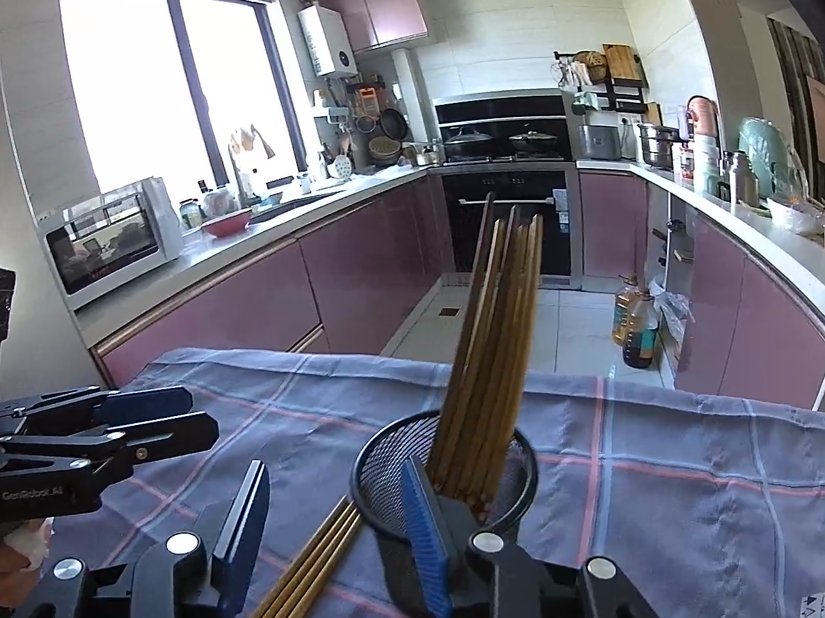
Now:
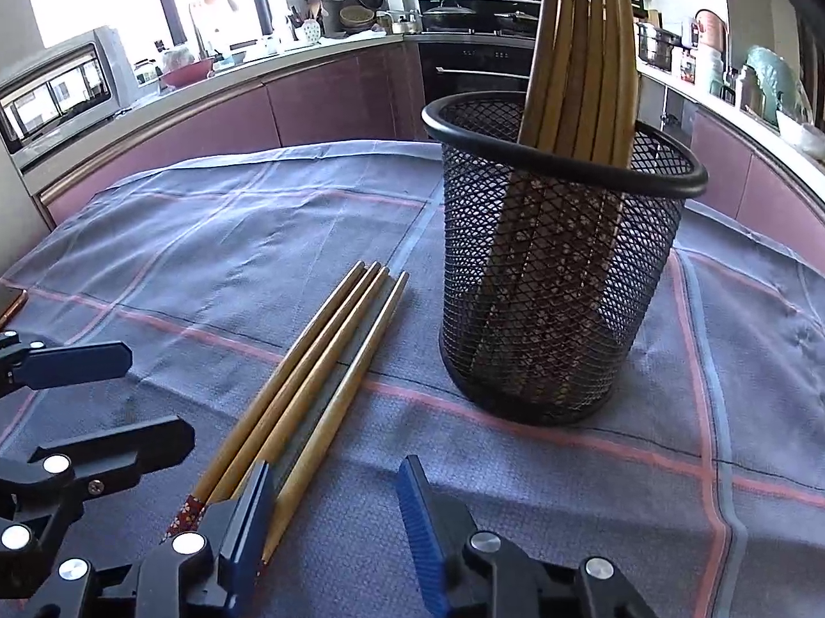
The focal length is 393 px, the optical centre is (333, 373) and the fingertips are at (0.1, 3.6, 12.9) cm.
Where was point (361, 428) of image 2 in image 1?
[324, 617]
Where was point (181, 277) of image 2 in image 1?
[222, 486]
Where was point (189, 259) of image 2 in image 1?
[228, 471]
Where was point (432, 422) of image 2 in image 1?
out of view
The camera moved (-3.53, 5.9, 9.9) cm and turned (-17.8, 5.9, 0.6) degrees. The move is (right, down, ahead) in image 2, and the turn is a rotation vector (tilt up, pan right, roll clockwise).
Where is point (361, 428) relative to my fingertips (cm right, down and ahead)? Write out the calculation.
Match in image 1: (324, 617)
Lens distortion: large, but it mostly cancels out here
Without the rotation = (324, 617) rotated by (17.8, -5.9, -0.6) degrees = (288, 472)
Shift in x = 288 - 361 = -73 px
Pixels from centre = 288 - 333 = -45 px
Depth = (focal length * move right - pixels from centre * move ahead) / shift = (393 * (-3.53) - (-45) * 9.9) / (-73) = (-1387.29 - (-445.5)) / (-73) = -941.79 / (-73) = 12.9 cm
Right of the camera = (x - centre x) * depth / focal length = (361 - 333) * 12.9 / 393 = 0.9 cm
Down from the camera = (y - centre y) * depth / focal length = (428 - 373) * 12.9 / 393 = 1.8 cm
Offset = (right, down, depth) - fingertips = (0.9, 1.8, 12.9) - (0.1, 3.6, 12.9) = (0.8, -1.8, 0.0) cm
Between the fingers? maybe
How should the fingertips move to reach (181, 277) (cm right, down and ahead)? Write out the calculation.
Match in image 1: (222, 486)
Lens distortion: too large to triangulate
Estimated depth ≈ 22.8 cm
Right of the camera ≈ -9.5 cm
Down from the camera ≈ -6.1 cm
Offset = (right, down, depth) - fingertips = (-9.5, -6.1, 22.8) - (0.1, 3.6, 12.9) = (-9.6, -9.7, 9.9) cm
Between the fingers? no
